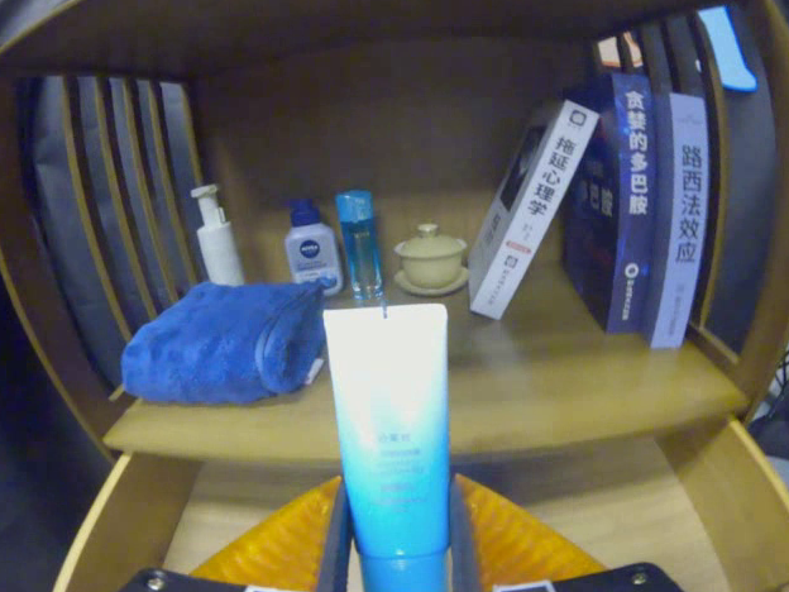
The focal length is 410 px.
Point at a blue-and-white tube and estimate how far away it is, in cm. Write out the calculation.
Position in the image: (391, 448)
Opposite edges: (340, 456), (448, 453)
Size in the image = sqrt((448 - 340)**2 + (456 - 453)**2) = 108 px
True size ~ 3.4 cm
Depth = focal length * true size / size in the image = 410 * 3.4 / 108 = 12.9 cm
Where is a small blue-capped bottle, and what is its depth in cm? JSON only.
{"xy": [312, 249], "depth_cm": 47.7}
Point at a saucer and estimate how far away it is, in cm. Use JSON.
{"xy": [431, 292], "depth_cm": 45.1}
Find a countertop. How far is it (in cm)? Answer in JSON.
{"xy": [544, 386], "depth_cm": 30.4}
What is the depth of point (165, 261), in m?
0.416
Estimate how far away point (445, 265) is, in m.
0.434
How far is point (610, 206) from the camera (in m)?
0.306
